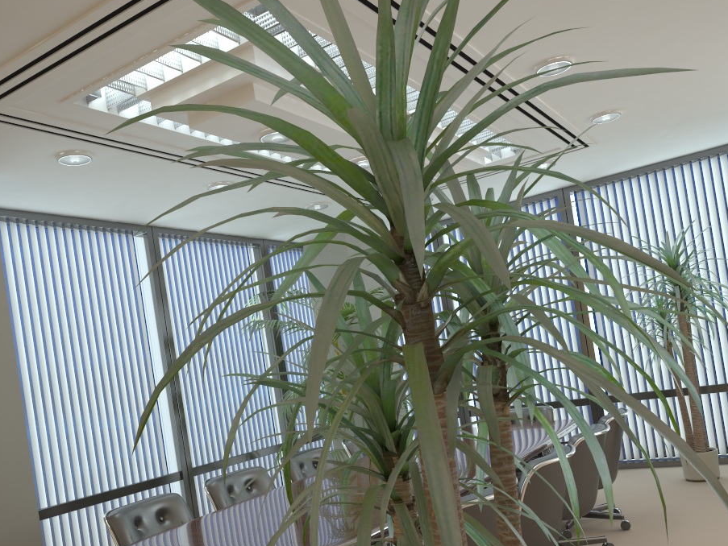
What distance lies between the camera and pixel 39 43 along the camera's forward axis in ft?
10.3

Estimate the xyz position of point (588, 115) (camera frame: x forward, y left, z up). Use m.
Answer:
(5.43, -1.64, 1.14)

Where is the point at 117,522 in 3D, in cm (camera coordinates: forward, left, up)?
(386, 140, -141)

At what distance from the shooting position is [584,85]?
4790 millimetres

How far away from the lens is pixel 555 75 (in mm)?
4523

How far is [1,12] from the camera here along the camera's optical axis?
2.88m

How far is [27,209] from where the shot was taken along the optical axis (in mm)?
5463

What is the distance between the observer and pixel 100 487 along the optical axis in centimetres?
563

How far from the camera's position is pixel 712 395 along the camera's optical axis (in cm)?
706

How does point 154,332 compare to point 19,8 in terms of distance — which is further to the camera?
point 154,332

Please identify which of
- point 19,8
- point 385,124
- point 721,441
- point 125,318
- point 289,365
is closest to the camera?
point 385,124

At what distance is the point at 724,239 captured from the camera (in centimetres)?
710

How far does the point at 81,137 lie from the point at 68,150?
0.28m

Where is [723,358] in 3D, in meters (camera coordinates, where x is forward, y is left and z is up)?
(7.04, -3.54, -0.85)

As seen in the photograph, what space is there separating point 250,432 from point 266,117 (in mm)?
6803

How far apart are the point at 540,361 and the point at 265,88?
524cm

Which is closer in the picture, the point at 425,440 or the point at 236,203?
the point at 425,440

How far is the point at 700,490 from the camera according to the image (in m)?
5.93

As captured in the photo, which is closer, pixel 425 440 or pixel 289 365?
pixel 425 440

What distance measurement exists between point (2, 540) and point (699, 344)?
20.9 ft

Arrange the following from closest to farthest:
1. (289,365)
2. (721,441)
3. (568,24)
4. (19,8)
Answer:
(19,8) → (568,24) → (721,441) → (289,365)

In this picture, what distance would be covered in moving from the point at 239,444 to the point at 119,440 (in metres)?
1.52

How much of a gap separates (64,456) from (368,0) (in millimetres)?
4106
